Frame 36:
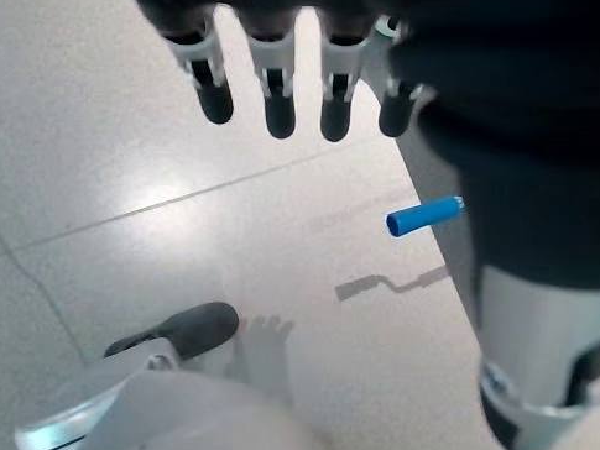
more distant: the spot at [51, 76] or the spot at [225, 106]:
spot at [51, 76]
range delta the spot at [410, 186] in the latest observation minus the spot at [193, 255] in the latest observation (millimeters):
110
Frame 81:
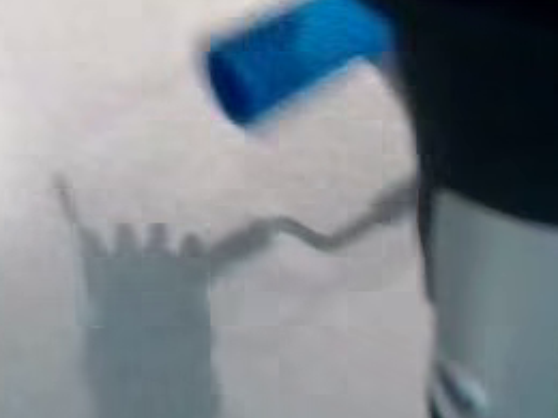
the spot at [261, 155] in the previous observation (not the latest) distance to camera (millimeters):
676
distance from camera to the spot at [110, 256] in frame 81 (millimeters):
477
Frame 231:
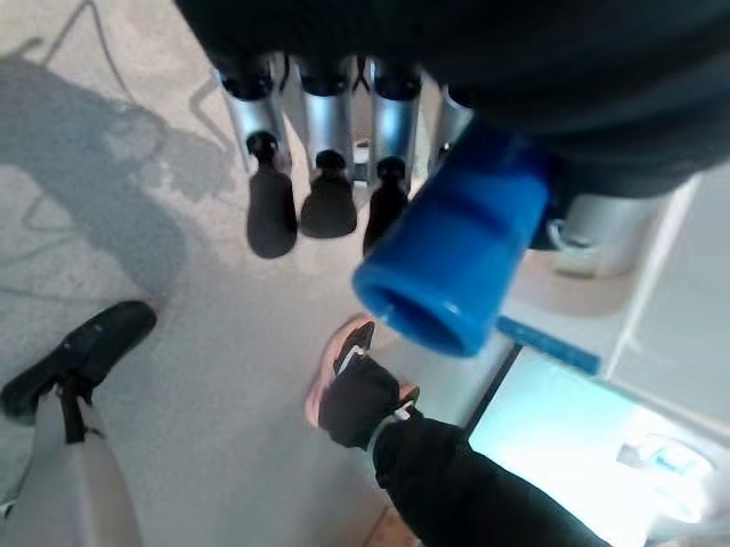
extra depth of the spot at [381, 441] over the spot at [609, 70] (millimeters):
642
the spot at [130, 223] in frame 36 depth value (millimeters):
599
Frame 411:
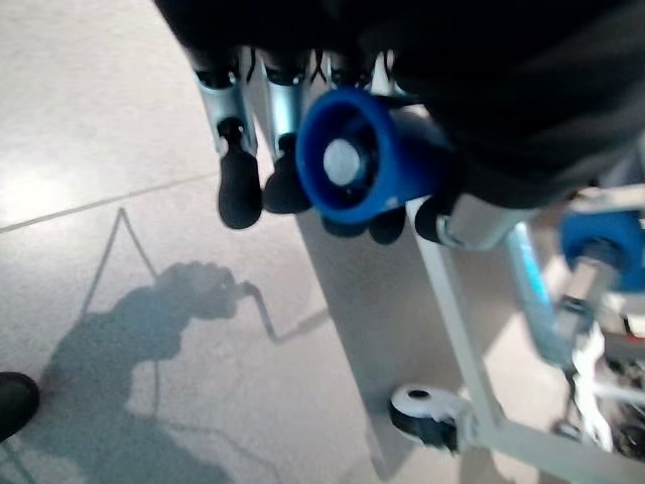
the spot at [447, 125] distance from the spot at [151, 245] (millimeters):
456
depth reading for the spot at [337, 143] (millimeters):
82
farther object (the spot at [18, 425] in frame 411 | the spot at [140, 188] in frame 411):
spot at [140, 188] in frame 411
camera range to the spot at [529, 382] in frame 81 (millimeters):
120
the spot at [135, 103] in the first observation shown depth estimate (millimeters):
645
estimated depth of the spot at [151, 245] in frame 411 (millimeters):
436
